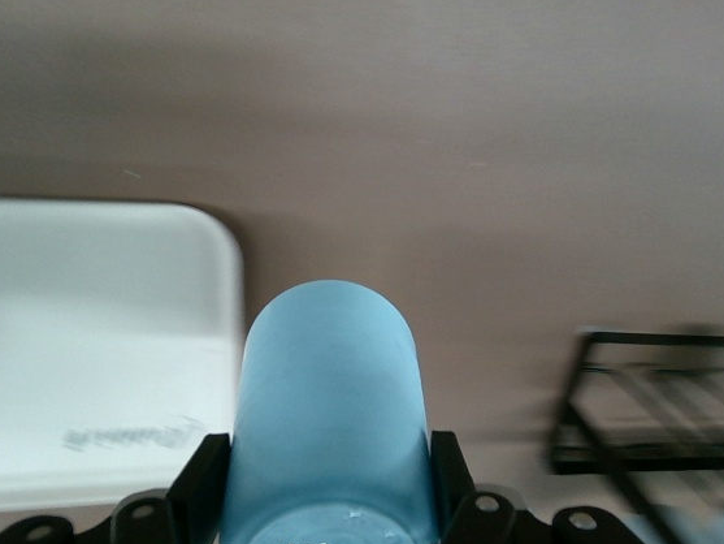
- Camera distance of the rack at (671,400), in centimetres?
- Looks like 41.6cm.
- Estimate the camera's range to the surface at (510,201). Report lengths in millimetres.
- It's roughly 321mm from the lens.
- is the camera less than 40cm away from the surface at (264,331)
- yes
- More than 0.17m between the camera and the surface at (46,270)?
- yes
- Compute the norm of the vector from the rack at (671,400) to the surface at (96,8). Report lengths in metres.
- That's roughly 0.486m.
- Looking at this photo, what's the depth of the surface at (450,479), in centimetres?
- About 12.7cm from the camera.
